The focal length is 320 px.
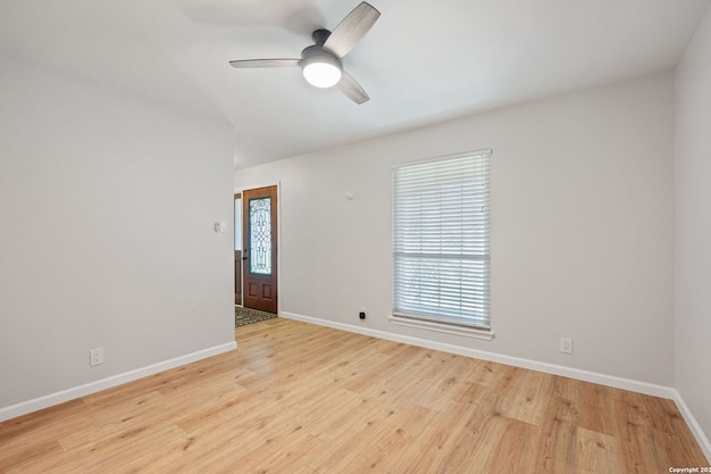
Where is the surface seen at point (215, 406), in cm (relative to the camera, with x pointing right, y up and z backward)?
(-107, -129, -238)

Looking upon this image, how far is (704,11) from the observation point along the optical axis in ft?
6.04

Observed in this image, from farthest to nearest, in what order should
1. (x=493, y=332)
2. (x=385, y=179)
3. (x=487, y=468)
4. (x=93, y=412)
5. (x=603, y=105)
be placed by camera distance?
1. (x=385, y=179)
2. (x=493, y=332)
3. (x=603, y=105)
4. (x=93, y=412)
5. (x=487, y=468)

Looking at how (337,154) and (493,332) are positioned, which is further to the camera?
(337,154)

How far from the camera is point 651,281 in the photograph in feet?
8.34

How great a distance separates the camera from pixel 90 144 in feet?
8.62

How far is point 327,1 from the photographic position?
5.77 feet

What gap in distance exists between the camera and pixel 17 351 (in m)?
2.25

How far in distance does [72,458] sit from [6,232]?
162 centimetres

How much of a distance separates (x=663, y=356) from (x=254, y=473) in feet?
10.2

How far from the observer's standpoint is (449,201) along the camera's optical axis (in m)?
3.52

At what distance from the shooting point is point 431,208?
3.66m

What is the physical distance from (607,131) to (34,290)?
4.73m

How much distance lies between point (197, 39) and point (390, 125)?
2166mm

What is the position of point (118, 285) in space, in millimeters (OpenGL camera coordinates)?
(-2094, -433, -2771)

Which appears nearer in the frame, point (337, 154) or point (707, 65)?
point (707, 65)

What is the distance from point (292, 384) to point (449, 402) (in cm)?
131

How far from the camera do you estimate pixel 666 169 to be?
8.18ft

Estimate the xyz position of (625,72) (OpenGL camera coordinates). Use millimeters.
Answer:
(2107, 1286, -2488)

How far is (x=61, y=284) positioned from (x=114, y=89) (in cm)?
171

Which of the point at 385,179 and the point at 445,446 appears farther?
the point at 385,179

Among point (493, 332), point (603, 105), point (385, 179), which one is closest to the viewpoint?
point (603, 105)

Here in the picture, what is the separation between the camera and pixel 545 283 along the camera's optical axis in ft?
9.81
